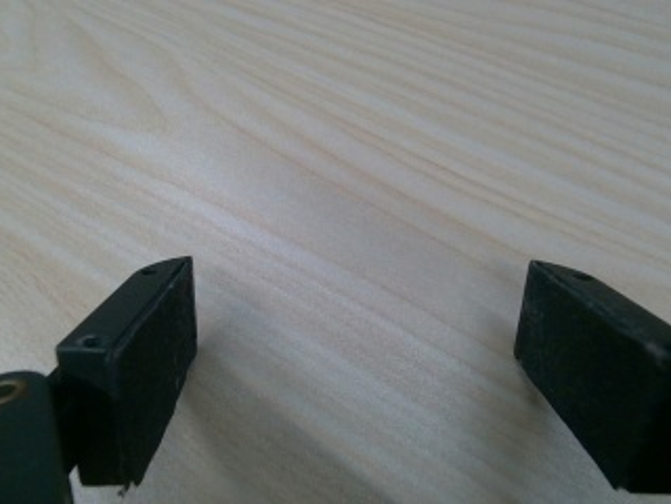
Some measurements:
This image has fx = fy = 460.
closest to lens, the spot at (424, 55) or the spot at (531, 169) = The spot at (531, 169).
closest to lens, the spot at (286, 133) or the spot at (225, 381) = The spot at (225, 381).
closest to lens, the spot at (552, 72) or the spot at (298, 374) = The spot at (298, 374).
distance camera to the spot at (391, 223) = 124 mm.
